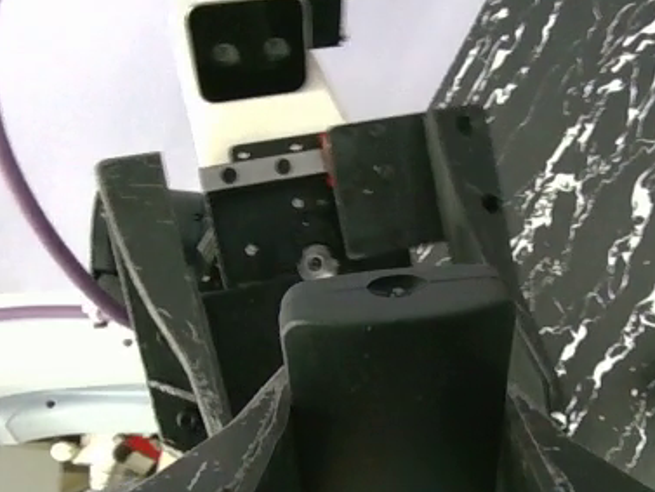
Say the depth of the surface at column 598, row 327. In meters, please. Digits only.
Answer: 0.445
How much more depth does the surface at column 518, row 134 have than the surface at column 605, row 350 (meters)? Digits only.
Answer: 0.146
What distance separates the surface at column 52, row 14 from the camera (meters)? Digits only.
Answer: 0.643
